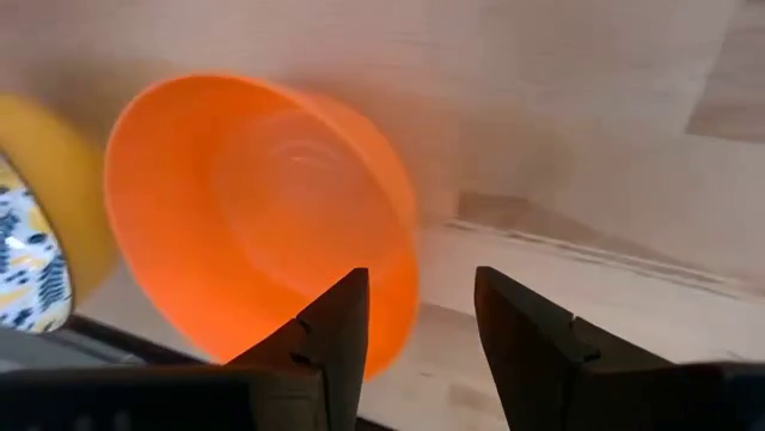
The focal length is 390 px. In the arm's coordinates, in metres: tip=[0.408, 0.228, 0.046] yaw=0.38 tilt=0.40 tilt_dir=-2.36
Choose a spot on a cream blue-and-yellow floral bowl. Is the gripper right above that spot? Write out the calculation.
Cream blue-and-yellow floral bowl: at (36, 287)
Going straight down, the gripper lands at: (464, 210)
Error right in the picture ~ -0.210 m
Error up in the picture ~ -0.062 m
Picture right, in the arm's axes = (cos(yaw), sin(yaw)) = (cos(0.38), sin(0.38)) = (0.929, 0.371)
Picture up, in the arm's axes = (-sin(yaw), cos(yaw)) = (-0.371, 0.929)
Move = error right * picture right + error up * picture up = -0.210 * (0.929, 0.371) + (-0.062) * (-0.371, 0.929) = (-0.172, -0.136) m
Target = tip + move = (0.408, 0.228) + (-0.172, -0.136) = (0.236, 0.092) m
Length of the move = sqrt((-0.172)**2 + (-0.136)**2) = 0.219 m
Lined up (within 0.02 m)? 0.219 >= 0.02, so no
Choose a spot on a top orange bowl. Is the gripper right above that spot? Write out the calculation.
Top orange bowl: at (261, 196)
Going straight down, the gripper lands at: (464, 210)
Error right in the picture ~ -0.086 m
Error up in the picture ~ -0.005 m (measured in the arm's xy plane; from this camera angle, the point appears above the landing spot)
Picture right, in the arm's axes = (cos(yaw), sin(yaw)) = (cos(0.38), sin(0.38)) = (0.929, 0.371)
Picture up, in the arm's axes = (-sin(yaw), cos(yaw)) = (-0.371, 0.929)
Move = error right * picture right + error up * picture up = -0.086 * (0.929, 0.371) + (-0.005) * (-0.371, 0.929) = (-0.078, -0.037) m
Target = tip + move = (0.408, 0.228) + (-0.078, -0.037) = (0.330, 0.191) m
Length of the move = sqrt((-0.078)**2 + (-0.037)**2) = 0.086 m
Lined up (within 0.02 m)? 0.086 >= 0.02, so no
